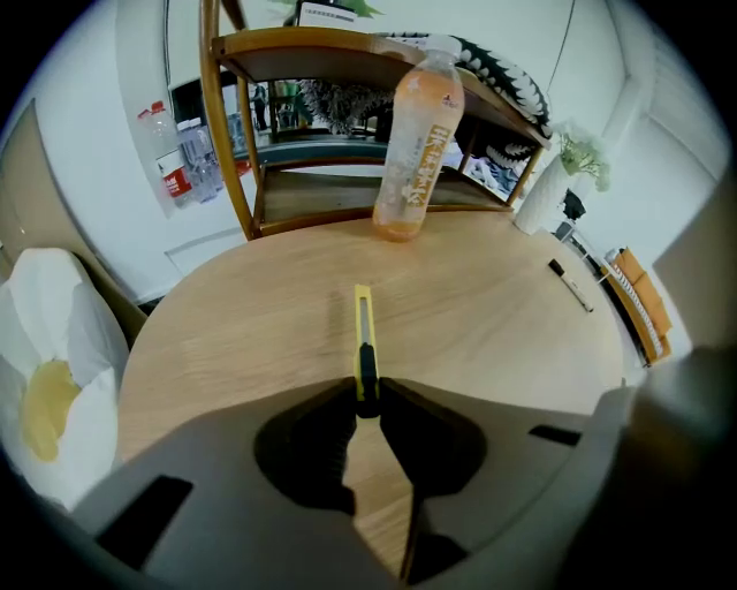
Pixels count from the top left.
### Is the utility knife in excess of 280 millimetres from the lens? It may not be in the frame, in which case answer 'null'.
nope

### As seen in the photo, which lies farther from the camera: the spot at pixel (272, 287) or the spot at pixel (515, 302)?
the spot at pixel (515, 302)

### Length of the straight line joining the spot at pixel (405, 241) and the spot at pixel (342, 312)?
approx. 131 millimetres

